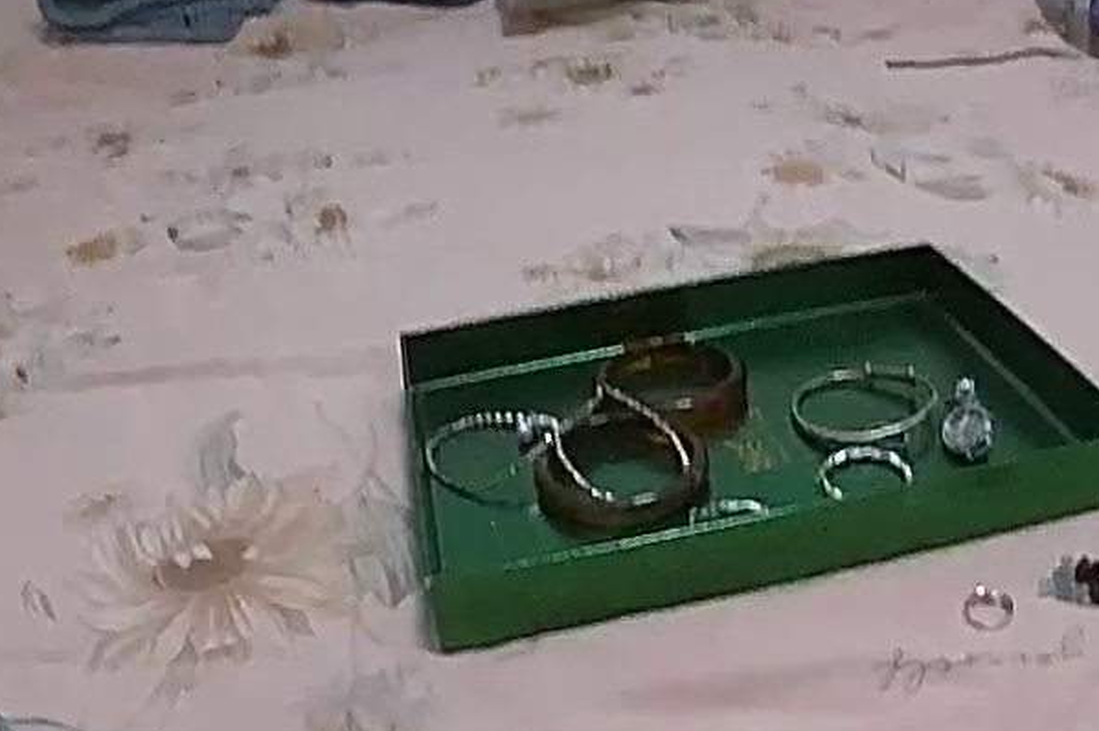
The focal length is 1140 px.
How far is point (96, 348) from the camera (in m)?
0.681
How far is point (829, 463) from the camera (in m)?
0.482
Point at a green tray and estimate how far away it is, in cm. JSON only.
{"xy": [502, 570], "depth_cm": 40.2}
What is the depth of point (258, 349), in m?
0.648
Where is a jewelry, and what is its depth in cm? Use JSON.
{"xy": [848, 379], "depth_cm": 54.7}
